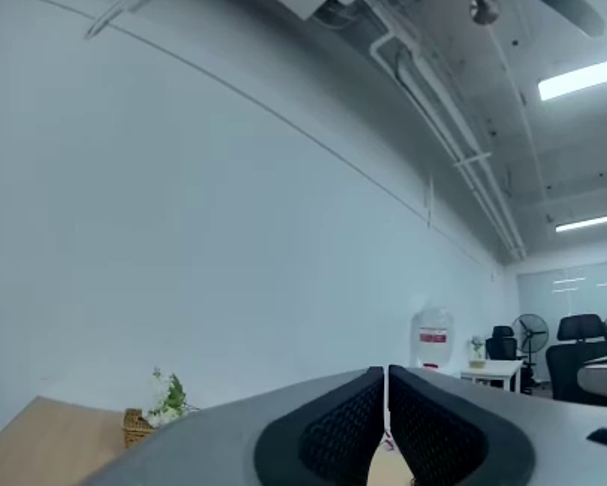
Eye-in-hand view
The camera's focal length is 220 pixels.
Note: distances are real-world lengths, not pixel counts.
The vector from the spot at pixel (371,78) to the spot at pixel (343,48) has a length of forty-two centimetres.
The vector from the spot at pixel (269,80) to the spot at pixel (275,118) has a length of twenty-eight centimetres.
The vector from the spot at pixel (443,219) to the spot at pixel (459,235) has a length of forty-seven centimetres.
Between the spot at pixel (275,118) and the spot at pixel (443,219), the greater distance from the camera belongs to the spot at pixel (443,219).
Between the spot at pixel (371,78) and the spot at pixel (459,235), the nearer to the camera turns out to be the spot at pixel (371,78).
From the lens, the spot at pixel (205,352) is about seventy-eight centimetres away.
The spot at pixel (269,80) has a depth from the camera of one hundred nineteen centimetres.
